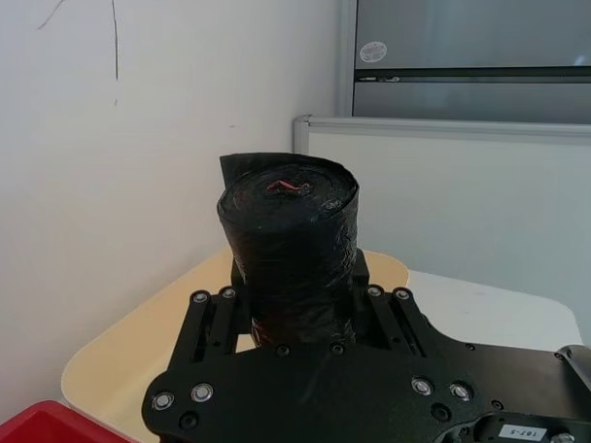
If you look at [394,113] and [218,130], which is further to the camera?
[394,113]

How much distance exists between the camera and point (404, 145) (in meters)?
0.733

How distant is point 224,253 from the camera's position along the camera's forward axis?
0.591 meters

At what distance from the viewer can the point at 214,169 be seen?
0.563m

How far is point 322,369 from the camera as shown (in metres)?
0.110

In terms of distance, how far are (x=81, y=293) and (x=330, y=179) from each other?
1.147 feet

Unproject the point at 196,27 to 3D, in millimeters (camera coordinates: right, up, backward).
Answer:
(-120, 237, -464)

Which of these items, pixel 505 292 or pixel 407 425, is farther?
pixel 505 292

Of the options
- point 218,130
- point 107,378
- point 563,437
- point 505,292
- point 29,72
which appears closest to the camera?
point 563,437

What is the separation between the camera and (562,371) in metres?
0.131

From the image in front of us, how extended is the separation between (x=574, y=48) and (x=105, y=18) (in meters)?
1.016

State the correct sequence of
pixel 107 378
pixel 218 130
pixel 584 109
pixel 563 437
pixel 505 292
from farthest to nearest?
pixel 584 109 > pixel 505 292 > pixel 218 130 > pixel 107 378 > pixel 563 437

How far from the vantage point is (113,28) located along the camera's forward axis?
0.363 metres

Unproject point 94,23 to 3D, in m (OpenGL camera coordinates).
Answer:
(-0.183, 0.180, -0.345)

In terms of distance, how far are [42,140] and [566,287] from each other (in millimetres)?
845

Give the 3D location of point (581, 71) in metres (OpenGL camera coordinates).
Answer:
(0.677, 0.355, -0.894)

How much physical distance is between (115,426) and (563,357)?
28.0 centimetres

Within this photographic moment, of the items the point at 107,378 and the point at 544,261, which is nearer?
the point at 107,378

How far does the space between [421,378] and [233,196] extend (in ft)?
0.286

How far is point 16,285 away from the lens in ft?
1.073

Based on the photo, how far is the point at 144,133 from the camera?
1.403 ft

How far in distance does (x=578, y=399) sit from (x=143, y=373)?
0.395 m

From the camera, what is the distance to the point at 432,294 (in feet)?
2.143
